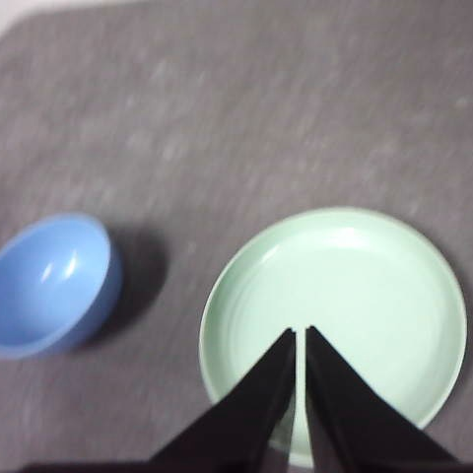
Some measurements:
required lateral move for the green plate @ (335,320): Right
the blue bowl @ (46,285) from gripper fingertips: 402 mm
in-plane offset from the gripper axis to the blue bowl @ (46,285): Left by 248 mm, then down by 133 mm
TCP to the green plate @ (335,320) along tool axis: 201 mm
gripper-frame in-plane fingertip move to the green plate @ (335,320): Right by 29 mm, then down by 120 mm
